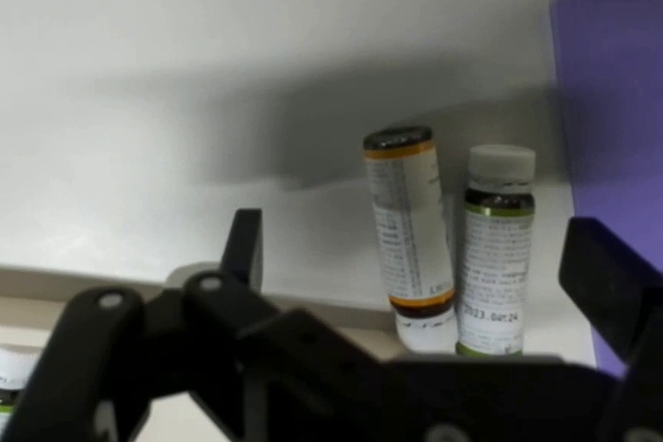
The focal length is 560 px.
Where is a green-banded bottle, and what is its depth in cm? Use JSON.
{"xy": [497, 266], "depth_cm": 19.2}
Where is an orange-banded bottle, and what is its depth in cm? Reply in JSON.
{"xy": [408, 222], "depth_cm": 18.7}
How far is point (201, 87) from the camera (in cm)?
19.7
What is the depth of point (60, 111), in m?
0.194
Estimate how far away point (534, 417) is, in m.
0.084
